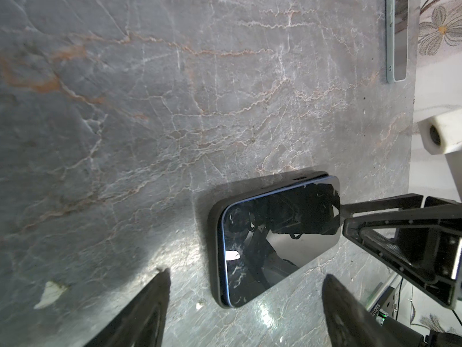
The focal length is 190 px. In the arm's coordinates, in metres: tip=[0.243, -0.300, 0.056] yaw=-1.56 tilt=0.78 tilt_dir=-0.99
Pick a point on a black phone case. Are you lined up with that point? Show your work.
Black phone case: at (214, 219)
Going straight down, the gripper lands at: (199, 248)
Offset right in the picture ≈ 0.007 m
Offset up in the picture ≈ 0.019 m
Picture right, in the arm's axes = (cos(yaw), sin(yaw)) = (cos(-1.56), sin(-1.56)) = (0.011, -1.000)
Picture up, in the arm's axes = (-sin(yaw), cos(yaw)) = (1.000, 0.011)
Move = offset right × picture right + offset up × picture up = 0.007 × (0.011, -1.000) + 0.019 × (1.000, 0.011) = (0.019, -0.007) m
Goal = tip + move = (0.243, -0.300) + (0.019, -0.007) = (0.262, -0.307) m
Length of the move = √(0.019² + (-0.007)²) = 0.02025 m
Lined up (within 0.02 m)? 0.02025 ≥ 0.02, so no
